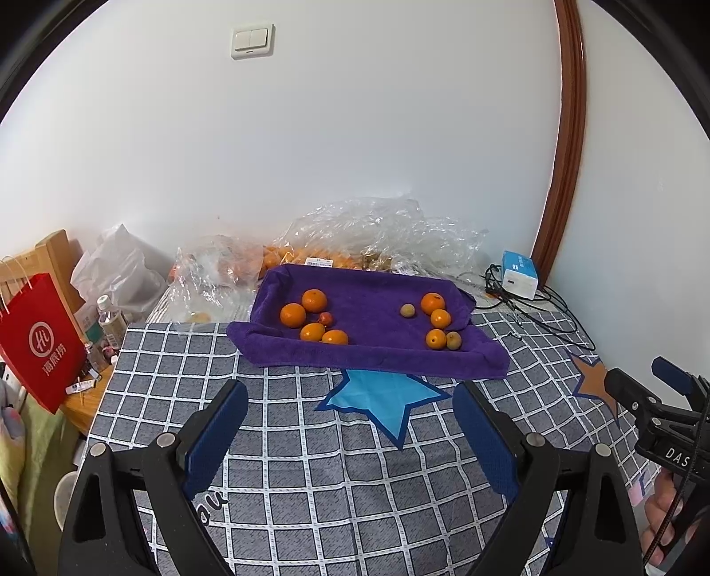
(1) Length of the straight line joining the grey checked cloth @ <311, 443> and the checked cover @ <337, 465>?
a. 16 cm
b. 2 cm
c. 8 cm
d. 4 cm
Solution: d
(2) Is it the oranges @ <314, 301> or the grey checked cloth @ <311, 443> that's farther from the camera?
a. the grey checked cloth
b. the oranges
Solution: b
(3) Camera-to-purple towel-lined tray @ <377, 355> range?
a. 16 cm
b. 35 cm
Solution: b
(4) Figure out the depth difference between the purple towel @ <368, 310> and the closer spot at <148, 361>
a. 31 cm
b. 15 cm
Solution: b
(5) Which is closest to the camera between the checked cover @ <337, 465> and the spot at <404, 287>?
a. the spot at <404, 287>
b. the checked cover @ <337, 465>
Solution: b
